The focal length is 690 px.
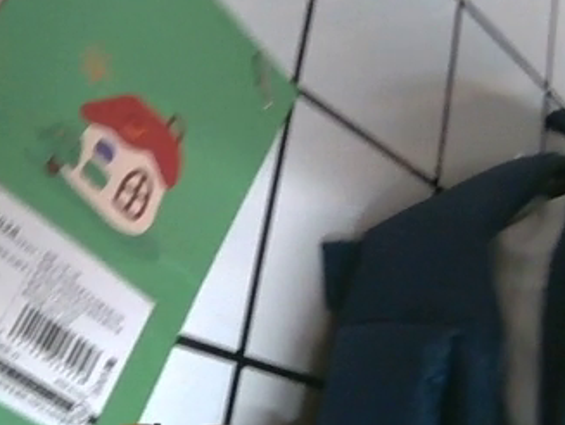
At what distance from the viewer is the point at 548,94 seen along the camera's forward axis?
16.57 inches

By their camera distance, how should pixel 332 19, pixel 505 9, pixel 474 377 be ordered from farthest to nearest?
pixel 505 9
pixel 332 19
pixel 474 377

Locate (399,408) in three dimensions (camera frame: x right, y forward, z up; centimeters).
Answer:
(3.4, 21.3, -5.9)

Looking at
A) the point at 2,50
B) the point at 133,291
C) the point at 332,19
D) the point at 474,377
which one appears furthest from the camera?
the point at 332,19

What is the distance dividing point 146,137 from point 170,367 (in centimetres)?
7.0

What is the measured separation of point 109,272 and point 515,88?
28.6 cm

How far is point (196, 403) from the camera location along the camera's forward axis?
209 mm

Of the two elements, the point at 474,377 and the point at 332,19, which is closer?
the point at 474,377

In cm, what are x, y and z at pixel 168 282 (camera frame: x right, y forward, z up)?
(-3.2, 18.7, -1.9)

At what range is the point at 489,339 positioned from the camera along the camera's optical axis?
227mm

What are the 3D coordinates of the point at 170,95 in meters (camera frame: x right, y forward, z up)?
(-0.031, 0.189, 0.033)

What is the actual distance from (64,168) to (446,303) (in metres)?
0.14

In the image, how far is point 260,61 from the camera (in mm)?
217

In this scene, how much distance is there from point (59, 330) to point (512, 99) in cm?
29.9

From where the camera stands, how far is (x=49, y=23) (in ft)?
0.53

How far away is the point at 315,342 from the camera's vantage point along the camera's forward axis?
0.25 m

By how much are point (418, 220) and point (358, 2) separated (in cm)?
9.3

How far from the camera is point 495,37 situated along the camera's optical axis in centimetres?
37.6

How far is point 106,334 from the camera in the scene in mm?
170

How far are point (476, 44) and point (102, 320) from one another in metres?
0.26

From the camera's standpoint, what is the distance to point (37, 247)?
0.16 metres

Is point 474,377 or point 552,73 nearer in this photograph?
point 474,377

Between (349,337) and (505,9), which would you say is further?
(505,9)
